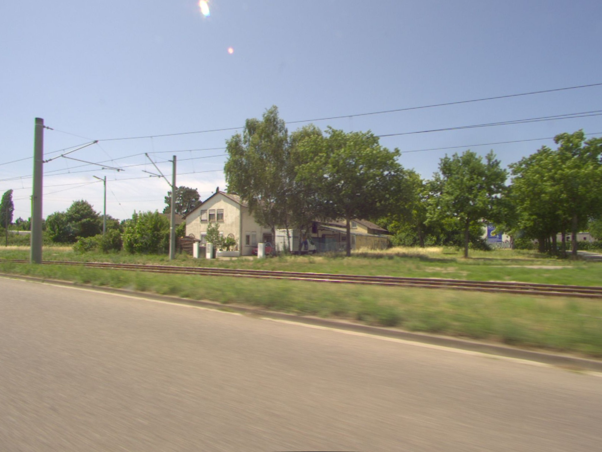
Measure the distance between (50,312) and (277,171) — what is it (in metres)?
24.1

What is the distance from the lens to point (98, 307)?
7.82 m

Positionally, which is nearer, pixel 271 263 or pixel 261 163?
pixel 271 263

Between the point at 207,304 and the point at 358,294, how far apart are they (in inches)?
125

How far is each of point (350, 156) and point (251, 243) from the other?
2045 cm

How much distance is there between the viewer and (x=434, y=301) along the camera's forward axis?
720 centimetres

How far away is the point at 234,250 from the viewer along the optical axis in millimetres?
41390

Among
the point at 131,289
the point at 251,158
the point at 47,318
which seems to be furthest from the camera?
the point at 251,158

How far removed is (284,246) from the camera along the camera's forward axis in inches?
1356

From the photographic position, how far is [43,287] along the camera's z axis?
1076cm

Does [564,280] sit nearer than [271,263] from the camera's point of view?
Yes

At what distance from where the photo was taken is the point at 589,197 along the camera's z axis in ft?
108

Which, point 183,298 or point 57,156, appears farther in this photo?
point 57,156

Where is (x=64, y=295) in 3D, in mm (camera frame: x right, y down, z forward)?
(-5838, 1647, 9355)

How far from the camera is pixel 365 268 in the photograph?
801 inches

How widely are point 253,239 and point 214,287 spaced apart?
35.9 meters

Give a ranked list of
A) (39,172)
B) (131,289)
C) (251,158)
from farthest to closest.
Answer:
(251,158), (39,172), (131,289)

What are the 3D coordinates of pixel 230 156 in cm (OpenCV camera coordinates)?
(-593, -567, 3160)

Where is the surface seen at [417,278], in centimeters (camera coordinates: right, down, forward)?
(565, 245, 1762)

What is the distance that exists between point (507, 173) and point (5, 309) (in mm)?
34776

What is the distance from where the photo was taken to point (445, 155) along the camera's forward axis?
35.5 meters

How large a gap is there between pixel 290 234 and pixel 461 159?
60.7ft

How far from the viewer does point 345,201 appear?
30272 mm
